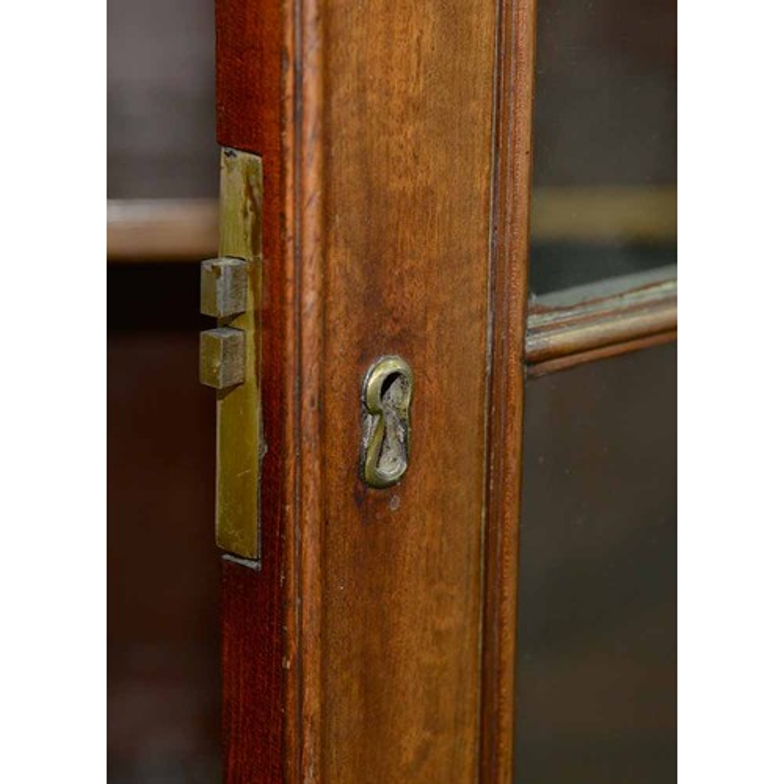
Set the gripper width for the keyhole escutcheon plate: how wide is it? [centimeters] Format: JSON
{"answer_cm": 0.8}
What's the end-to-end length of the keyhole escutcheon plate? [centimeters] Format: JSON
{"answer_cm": 2.3}
